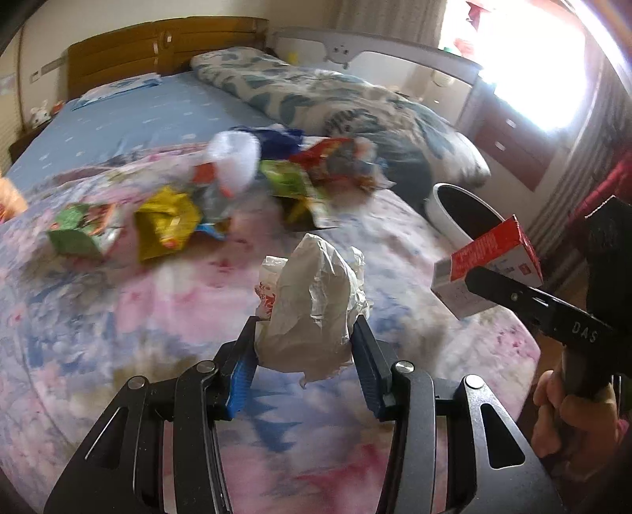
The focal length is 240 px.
Is the green packet at <288, 182> nearer than 20 cm to the camera or not? Reply YES or NO.
NO

Give a pixel on a crumpled white paper, and its distance along the optical axis in cm.
<312, 312>, 9.4 cm

